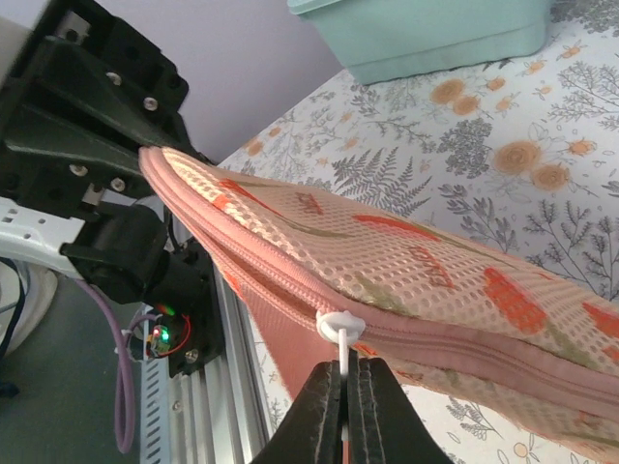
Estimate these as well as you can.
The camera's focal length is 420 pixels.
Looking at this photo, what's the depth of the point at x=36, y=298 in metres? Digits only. 0.701
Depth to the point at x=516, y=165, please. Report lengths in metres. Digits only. 0.370
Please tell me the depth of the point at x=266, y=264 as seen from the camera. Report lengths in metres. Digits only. 0.108
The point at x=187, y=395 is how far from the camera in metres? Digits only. 0.433
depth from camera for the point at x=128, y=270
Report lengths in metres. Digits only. 0.407
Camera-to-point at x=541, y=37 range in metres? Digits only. 0.418
